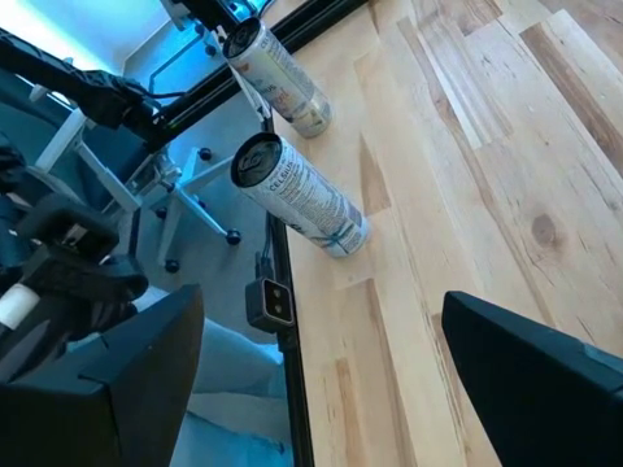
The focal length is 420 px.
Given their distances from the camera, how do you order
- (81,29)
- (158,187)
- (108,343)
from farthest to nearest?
(81,29)
(158,187)
(108,343)

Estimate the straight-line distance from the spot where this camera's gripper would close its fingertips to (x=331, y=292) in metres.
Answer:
0.344

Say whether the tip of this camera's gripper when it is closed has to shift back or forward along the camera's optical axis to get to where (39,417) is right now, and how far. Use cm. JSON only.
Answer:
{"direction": "back", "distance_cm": 6.6}

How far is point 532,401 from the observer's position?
77 millimetres

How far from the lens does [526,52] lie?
0.442 meters

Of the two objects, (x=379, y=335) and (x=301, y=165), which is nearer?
(x=301, y=165)

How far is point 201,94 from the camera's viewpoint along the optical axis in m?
0.809

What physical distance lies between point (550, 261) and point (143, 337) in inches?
13.86

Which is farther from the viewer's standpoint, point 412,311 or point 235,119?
point 235,119

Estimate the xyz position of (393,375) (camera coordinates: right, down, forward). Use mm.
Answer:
(73, 126, 377)

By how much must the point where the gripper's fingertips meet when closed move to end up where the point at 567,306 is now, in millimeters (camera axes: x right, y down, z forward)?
(188, 37, 217)

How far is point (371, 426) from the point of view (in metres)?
0.369

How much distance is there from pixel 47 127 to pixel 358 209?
197.8 cm

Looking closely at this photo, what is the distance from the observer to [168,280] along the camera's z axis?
1.987m

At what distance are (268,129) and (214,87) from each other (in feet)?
0.781

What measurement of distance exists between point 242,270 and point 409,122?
1333mm

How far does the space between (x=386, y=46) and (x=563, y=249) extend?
0.361 meters

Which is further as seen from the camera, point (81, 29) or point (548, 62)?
point (81, 29)

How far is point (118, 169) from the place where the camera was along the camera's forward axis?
177.5 centimetres

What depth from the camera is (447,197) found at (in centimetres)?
42.2

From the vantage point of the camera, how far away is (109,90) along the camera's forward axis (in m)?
0.703

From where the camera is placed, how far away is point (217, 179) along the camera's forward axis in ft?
6.952

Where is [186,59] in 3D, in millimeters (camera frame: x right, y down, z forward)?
(-895, -1247, 2970)

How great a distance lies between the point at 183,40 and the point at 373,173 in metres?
3.158

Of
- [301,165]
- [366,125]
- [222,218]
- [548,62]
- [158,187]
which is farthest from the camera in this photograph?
[158,187]

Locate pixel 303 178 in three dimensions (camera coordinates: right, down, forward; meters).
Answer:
(-0.007, -0.047, 0.362)

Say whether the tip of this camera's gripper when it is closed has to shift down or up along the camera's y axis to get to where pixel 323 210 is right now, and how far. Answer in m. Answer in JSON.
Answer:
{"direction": "up", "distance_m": 0.040}
